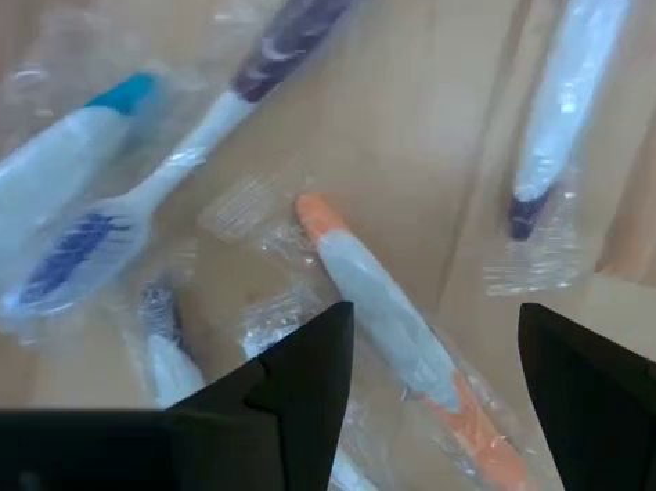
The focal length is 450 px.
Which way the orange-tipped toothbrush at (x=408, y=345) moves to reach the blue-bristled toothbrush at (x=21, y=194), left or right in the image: left.
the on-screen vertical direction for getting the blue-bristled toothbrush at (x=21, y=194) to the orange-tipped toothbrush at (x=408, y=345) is down
